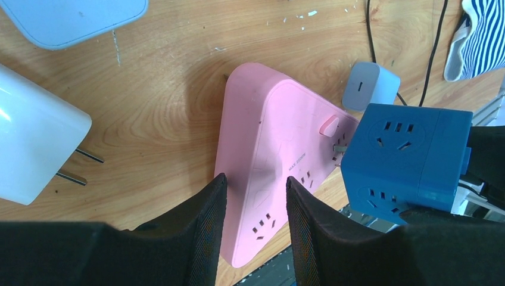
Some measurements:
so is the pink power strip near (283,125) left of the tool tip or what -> no
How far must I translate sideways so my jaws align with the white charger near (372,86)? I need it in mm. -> Maybe 95 mm to the right.
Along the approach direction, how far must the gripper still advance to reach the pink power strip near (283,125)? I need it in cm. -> Something like 1.5 cm.
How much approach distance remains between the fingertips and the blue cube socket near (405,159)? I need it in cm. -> Close to 0.6 cm.
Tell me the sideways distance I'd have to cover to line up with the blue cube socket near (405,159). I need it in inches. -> Looks like 3.3 in to the right.
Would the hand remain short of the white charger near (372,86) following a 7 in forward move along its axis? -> no
